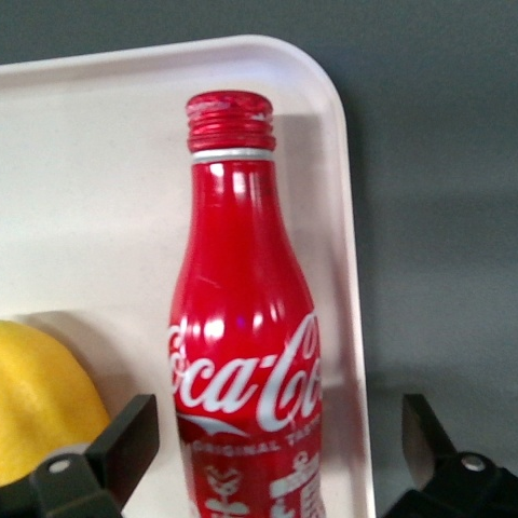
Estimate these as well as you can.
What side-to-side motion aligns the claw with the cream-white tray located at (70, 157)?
left 0.085 m
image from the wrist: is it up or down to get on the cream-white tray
up
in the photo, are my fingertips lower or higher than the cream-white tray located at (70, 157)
lower
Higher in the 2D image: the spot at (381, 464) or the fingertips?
the fingertips
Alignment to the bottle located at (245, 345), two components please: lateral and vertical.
left 0.006 m / up 0.032 m
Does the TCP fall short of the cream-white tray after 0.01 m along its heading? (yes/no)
yes
